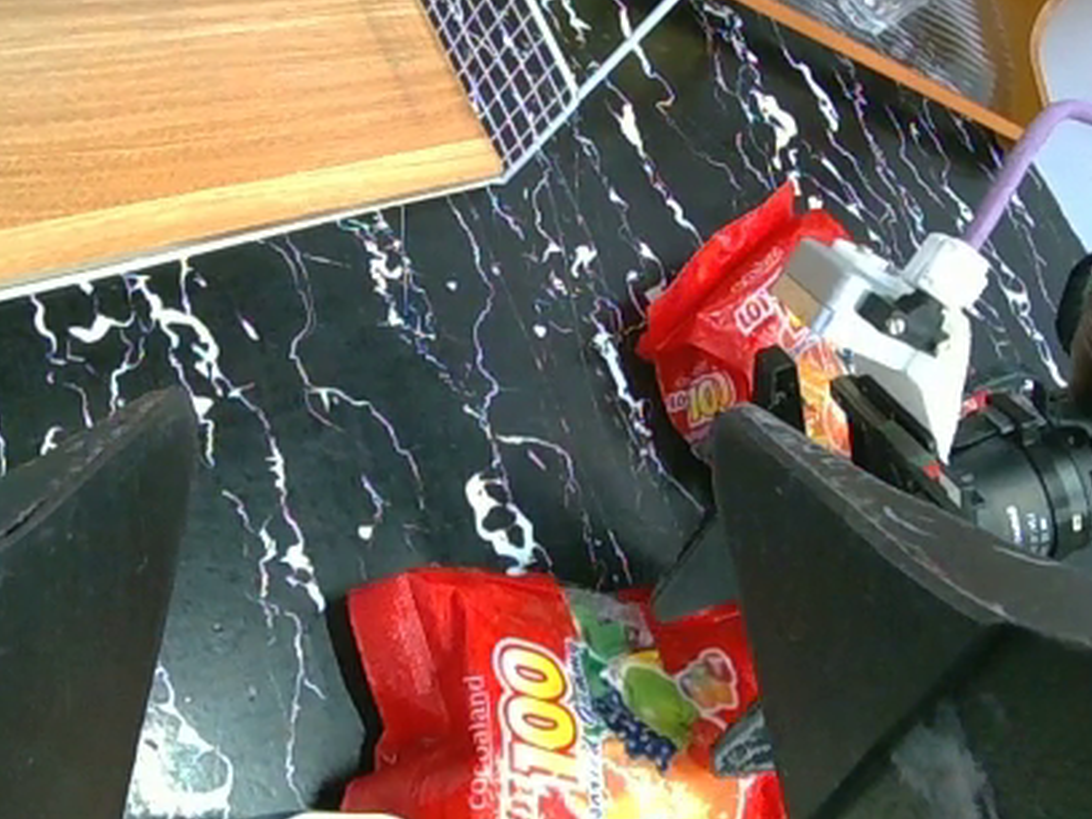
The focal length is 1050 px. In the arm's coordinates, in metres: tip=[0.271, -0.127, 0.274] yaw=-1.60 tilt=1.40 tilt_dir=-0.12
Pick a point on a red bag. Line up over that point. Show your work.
Red bag: at (555, 721)
Where the gripper would land: (113, 673)
Error right in the picture ≈ 0.141 m
Error up in the picture ≈ -0.012 m
Picture right, in the arm's axes = (cos(yaw), sin(yaw)) = (cos(-1.60), sin(-1.60)) = (-0.029, -1.000)
Picture up, in the arm's axes = (-sin(yaw), cos(yaw)) = (1.000, -0.029)
Move = error right × picture right + error up × picture up = 0.141 × (-0.029, -1.000) + (-0.012) × (1.000, -0.029) = (-0.016, -0.141) m
New position = tip + move = (0.271, -0.127) + (-0.016, -0.141) = (0.255, -0.268) m
Length of the move = √((-0.016)² + (-0.141)²) = 0.142 m
Lined up to begin with (within 0.02 m)? 0.142 ≥ 0.02, so no
